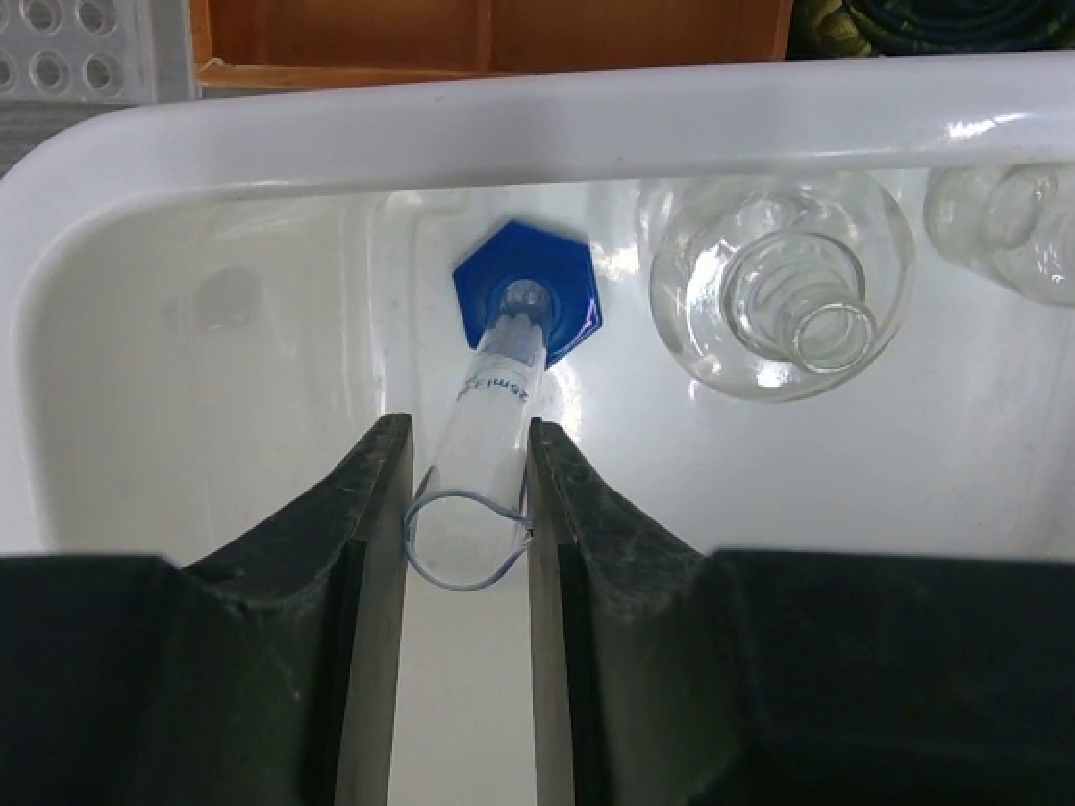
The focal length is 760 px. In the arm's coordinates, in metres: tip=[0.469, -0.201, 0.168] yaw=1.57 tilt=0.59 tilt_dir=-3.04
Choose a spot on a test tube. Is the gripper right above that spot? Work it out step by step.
Test tube: at (466, 526)
Going straight down, the gripper lands at: (462, 432)
Error right in the image ≈ 0.003 m
Error up in the image ≈ -0.009 m
Image right, in the arm's axes = (cos(yaw), sin(yaw)) = (cos(1.57), sin(1.57)) = (0.001, 1.000)
Image up, in the arm's axes = (-sin(yaw), cos(yaw)) = (-1.000, 0.001)
Move = error right × image right + error up × image up = 0.003 × (0.001, 1.000) + (-0.009) × (-1.000, 0.001) = (0.009, 0.003) m
New position = tip + move = (0.469, -0.201) + (0.009, 0.003) = (0.478, -0.198) m
Distance to move = √(0.009² + 0.003²) = 0.009 m
Lined up (within 0.02 m)? 0.009 < 0.02, so yes
